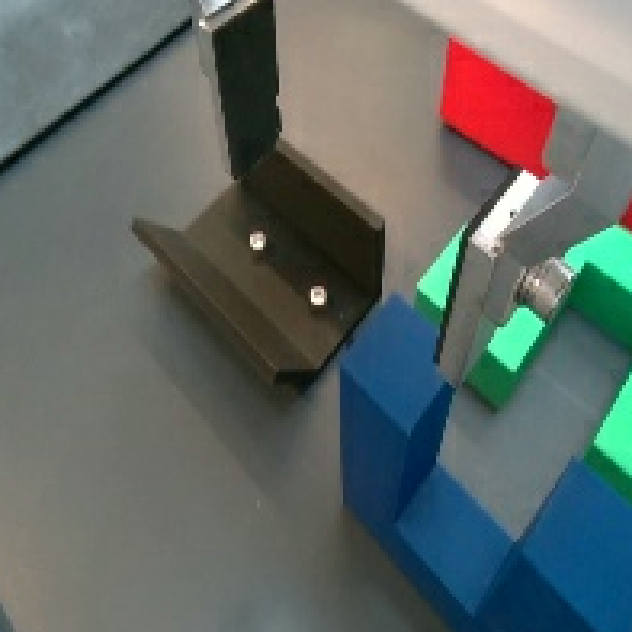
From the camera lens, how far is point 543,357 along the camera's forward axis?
0.28 metres

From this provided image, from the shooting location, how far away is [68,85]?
0.39 meters

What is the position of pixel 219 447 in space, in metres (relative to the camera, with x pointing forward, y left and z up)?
(0.265, 0.051, -0.053)

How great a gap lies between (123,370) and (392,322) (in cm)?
18.3

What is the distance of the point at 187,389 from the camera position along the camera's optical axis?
0.28 m

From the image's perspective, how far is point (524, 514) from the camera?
239mm

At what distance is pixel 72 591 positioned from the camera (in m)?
0.24

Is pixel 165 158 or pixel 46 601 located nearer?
pixel 46 601

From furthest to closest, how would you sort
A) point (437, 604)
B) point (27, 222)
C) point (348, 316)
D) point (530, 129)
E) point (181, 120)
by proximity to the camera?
point (181, 120), point (27, 222), point (530, 129), point (348, 316), point (437, 604)

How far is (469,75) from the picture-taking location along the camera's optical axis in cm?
32.9

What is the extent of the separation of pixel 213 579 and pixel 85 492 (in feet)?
0.26

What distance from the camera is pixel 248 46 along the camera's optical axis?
13.5cm

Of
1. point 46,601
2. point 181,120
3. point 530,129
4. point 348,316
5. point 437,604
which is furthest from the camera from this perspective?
point 181,120

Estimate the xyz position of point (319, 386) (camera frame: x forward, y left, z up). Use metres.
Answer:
(0.278, -0.002, -0.030)

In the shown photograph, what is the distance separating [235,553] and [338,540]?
0.05 m

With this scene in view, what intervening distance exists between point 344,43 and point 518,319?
9.80 inches

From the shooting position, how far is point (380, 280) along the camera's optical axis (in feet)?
0.95

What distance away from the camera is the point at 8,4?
37.6 cm

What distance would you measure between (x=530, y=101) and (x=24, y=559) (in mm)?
342

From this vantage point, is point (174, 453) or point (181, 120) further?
point (181, 120)

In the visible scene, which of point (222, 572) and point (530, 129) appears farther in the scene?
point (530, 129)

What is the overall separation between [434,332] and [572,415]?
13.6 centimetres

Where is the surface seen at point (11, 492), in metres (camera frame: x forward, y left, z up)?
(0.261, 0.161, -0.070)
